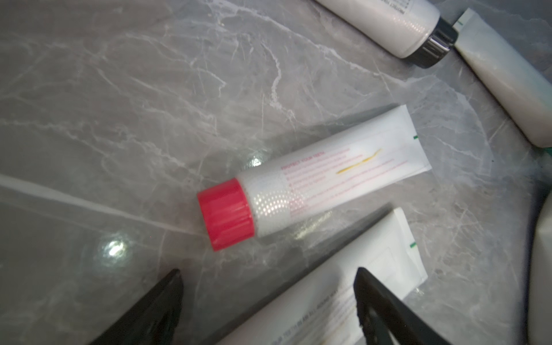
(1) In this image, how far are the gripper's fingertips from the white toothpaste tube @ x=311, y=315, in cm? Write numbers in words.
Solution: three centimetres
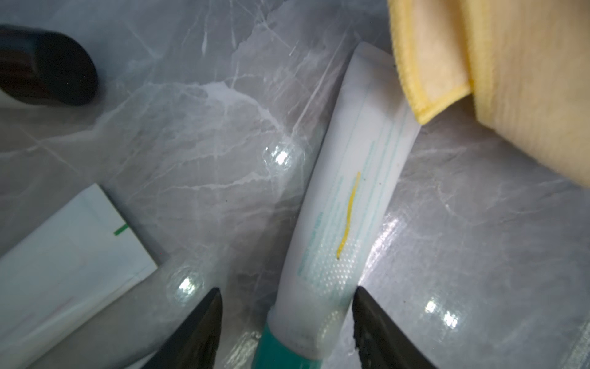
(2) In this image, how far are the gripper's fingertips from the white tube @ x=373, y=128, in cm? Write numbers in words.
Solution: eight centimetres
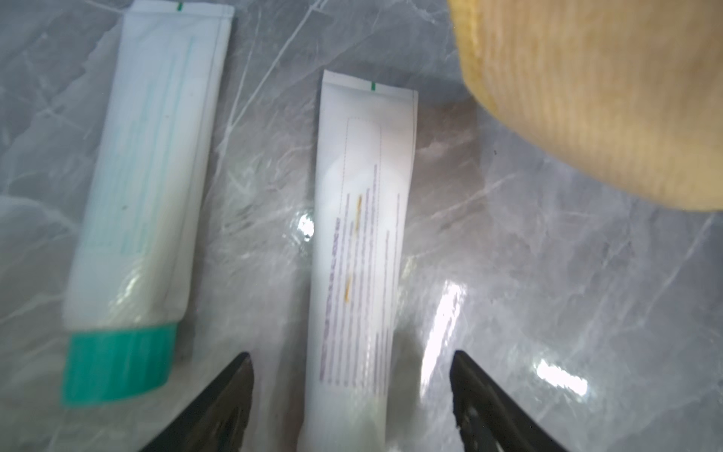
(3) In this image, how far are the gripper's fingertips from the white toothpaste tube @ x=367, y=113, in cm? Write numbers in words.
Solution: ten centimetres
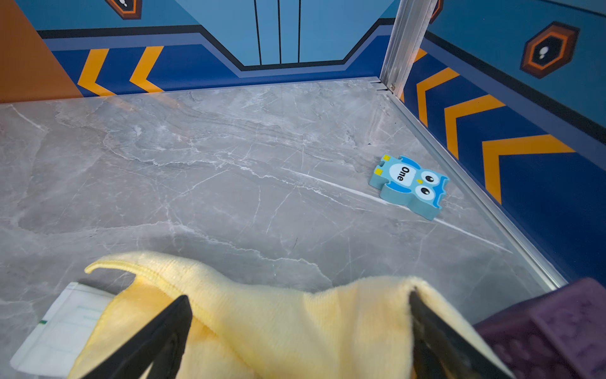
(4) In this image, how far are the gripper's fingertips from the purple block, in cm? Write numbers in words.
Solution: thirteen centimetres
